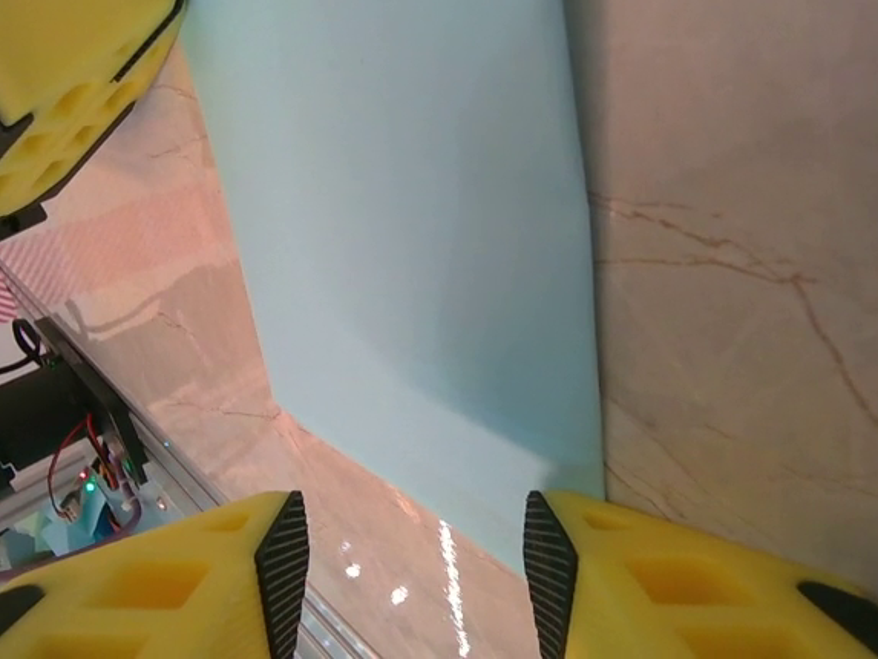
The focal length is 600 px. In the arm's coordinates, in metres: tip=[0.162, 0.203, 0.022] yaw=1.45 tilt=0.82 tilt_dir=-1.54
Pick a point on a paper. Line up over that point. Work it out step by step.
Paper: pixel (399, 199)
Where the gripper would land: (488, 462)
Gap right in the image ≈ -0.020 m
Gap up in the image ≈ 0.042 m
Image right, in the arm's axes = (cos(yaw), sin(yaw)) = (cos(1.45), sin(1.45)) = (0.121, 0.993)
Image up, in the arm's axes = (-sin(yaw), cos(yaw)) = (-0.993, 0.121)
Move = gap right × image right + gap up × image up = -0.020 × (0.121, 0.993) + 0.042 × (-0.993, 0.121) = (-0.044, -0.015) m
New position = tip + move = (0.162, 0.203) + (-0.044, -0.015) = (0.118, 0.188) m
Distance to move = √((-0.044)² + (-0.015)²) = 0.046 m
Already lined up (within 0.02 m)? 0.046 ≥ 0.02, so no
